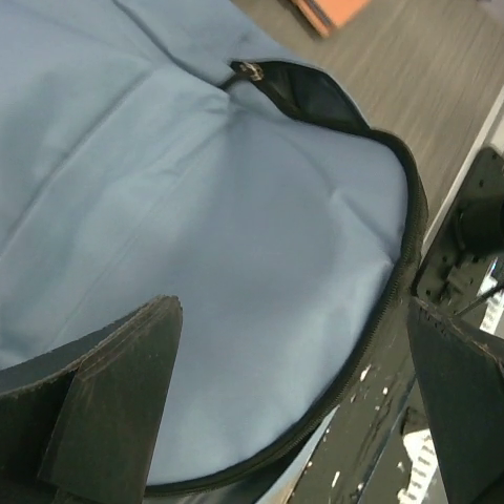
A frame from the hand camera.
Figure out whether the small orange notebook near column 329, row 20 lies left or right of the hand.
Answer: right
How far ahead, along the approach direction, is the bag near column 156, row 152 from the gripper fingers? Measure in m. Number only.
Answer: 0.143
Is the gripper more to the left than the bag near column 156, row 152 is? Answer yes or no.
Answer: no
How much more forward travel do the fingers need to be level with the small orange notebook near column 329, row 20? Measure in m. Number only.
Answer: 0.323
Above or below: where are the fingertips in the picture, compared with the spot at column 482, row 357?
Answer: above
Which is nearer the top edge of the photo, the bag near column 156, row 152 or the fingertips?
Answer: the bag near column 156, row 152
